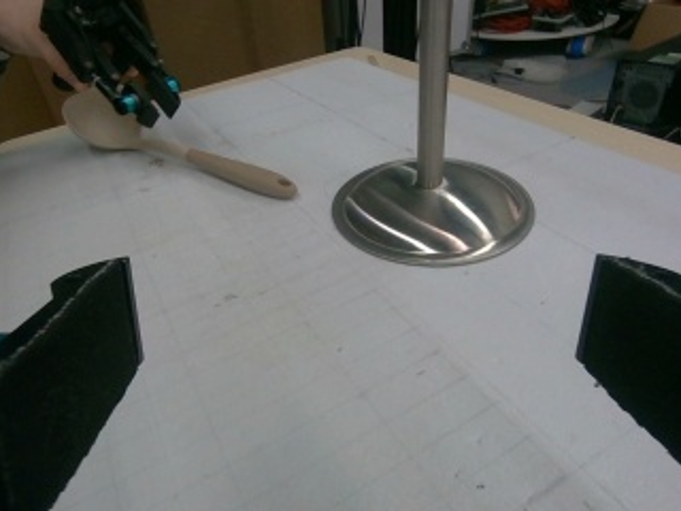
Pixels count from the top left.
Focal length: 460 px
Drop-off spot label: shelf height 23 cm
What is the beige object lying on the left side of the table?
A spoon
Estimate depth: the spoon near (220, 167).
40.9 centimeters
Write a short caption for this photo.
A beige spoon and a round metal stand rest on a white tabletop, with gripper jaws in the foreground.
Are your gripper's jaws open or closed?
Open
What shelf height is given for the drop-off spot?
The shelf height given for the drop-off spot is 23 cm.
